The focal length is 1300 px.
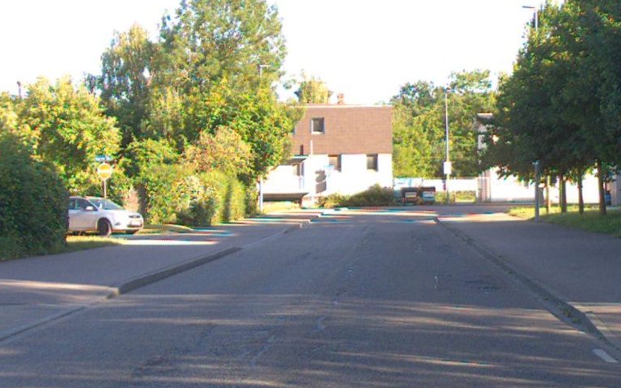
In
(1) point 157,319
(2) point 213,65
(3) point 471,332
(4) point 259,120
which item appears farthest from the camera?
(2) point 213,65

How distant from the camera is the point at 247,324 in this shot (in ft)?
45.3

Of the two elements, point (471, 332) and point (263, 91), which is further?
point (263, 91)

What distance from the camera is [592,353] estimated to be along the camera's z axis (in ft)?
37.3

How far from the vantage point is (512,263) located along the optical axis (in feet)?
78.8

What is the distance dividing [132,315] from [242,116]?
56057mm

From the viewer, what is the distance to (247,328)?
43.7ft

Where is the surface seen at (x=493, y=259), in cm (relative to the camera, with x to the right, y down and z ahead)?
(362, 125, 2545)

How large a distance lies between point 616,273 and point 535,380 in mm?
10283

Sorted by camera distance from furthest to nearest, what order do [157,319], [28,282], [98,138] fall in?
[98,138] → [28,282] → [157,319]

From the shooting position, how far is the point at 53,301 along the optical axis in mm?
17672

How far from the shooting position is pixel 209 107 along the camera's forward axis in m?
70.7

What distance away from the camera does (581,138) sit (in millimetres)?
43509

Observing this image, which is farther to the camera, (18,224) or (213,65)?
(213,65)

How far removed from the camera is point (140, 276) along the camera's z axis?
880 inches

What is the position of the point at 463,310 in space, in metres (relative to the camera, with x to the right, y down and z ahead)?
(1.80, 1.30, 15.12)

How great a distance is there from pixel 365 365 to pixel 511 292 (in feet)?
25.5

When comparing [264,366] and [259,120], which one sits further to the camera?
[259,120]

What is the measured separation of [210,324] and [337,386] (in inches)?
185

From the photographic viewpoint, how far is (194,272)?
76.4 feet

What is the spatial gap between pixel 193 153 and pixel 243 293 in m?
42.5

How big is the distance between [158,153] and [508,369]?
56.6 m

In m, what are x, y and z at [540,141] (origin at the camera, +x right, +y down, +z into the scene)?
(8.15, -1.75, 45.49)
